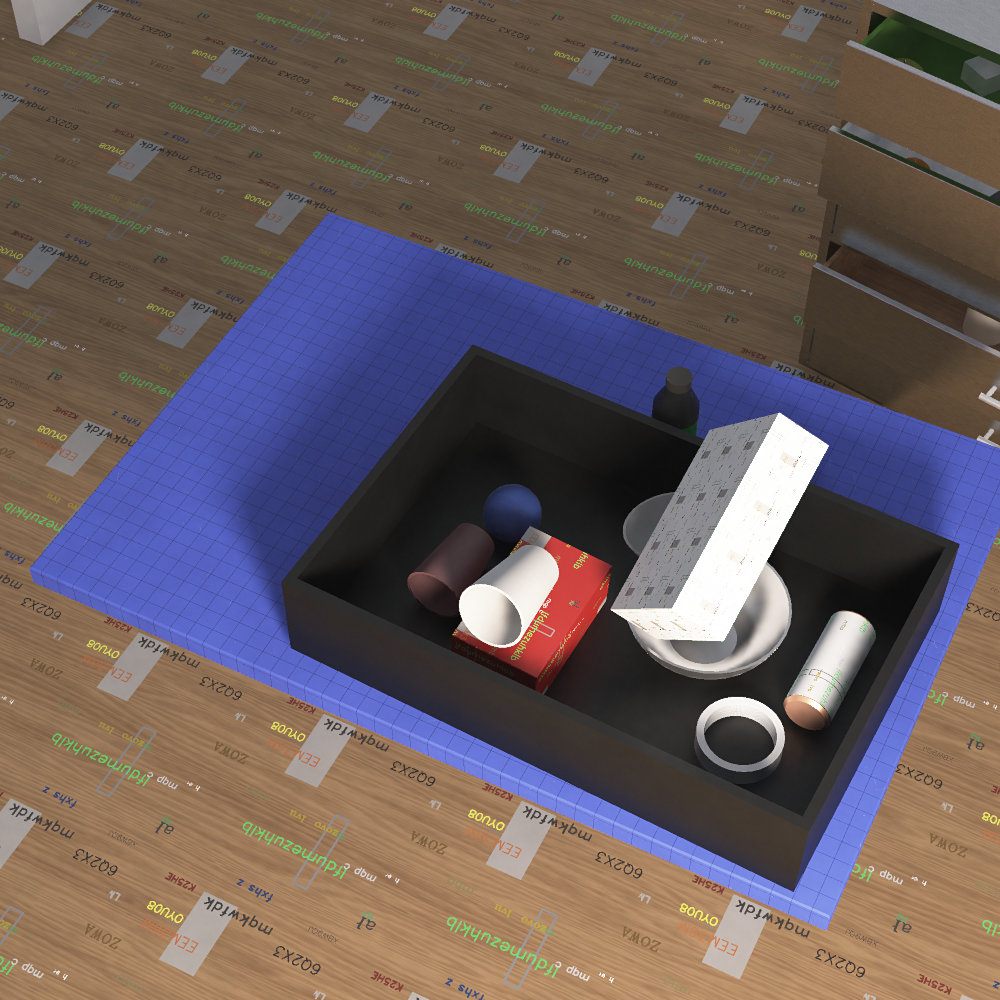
Distance (the cup seen at (x=451, y=570), the can seen at (x=830, y=670)) - 0.42 meters
Distance (the ball seen at (x=511, y=512), point (x=43, y=730)) - 1.10 meters
Distance (point (x=491, y=791), point (x=617, y=895)) - 0.25 meters
Distance (point (x=642, y=642), point (x=551, y=603)) - 0.11 meters
Distance (point (x=671, y=59), point (x=633, y=720)) - 2.26 meters
the ball seen at (x=511, y=512) distance from lens - 2.10 meters
measured depth of point (x=551, y=603) - 2.01 meters
